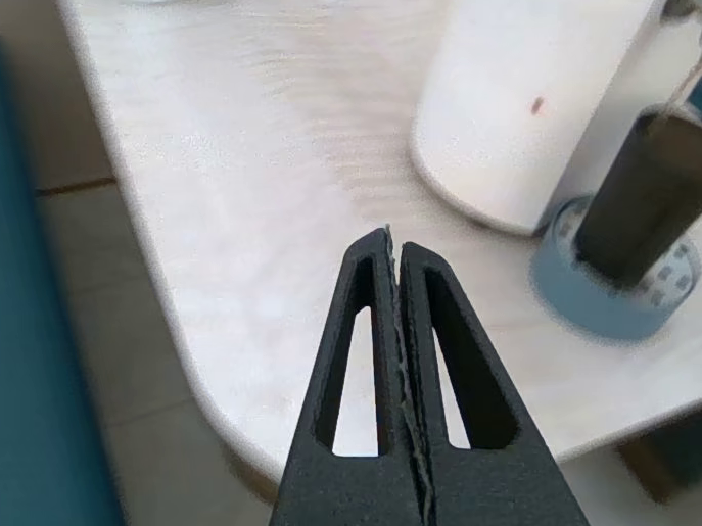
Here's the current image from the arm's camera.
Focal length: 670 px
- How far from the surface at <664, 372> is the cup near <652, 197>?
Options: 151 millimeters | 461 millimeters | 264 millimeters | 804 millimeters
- 151 millimeters
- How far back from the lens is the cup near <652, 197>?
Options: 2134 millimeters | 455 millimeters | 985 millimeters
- 455 millimeters
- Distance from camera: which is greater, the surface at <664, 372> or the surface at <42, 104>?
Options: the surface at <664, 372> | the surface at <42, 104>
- the surface at <42, 104>
